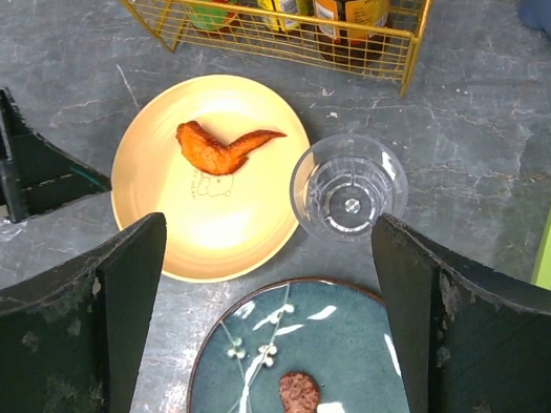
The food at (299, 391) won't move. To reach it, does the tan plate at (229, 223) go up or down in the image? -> down
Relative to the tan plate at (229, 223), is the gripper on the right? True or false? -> true
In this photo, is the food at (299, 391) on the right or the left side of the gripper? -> right
